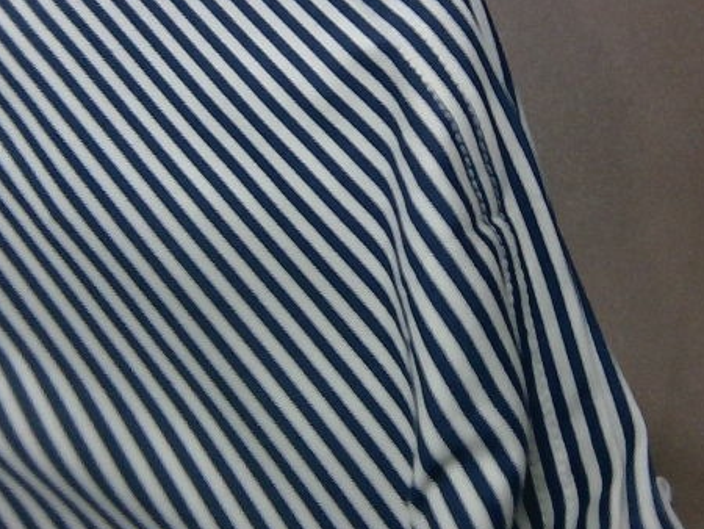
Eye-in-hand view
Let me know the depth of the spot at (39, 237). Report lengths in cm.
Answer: 20.0 cm.
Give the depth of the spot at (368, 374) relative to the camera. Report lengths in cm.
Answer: 18.0 cm.
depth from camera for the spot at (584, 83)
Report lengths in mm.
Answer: 191 mm.
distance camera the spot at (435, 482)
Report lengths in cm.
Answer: 16.0 cm.
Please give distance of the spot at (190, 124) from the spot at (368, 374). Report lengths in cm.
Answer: 8.3 cm.
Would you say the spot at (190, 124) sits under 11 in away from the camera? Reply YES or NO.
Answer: YES.
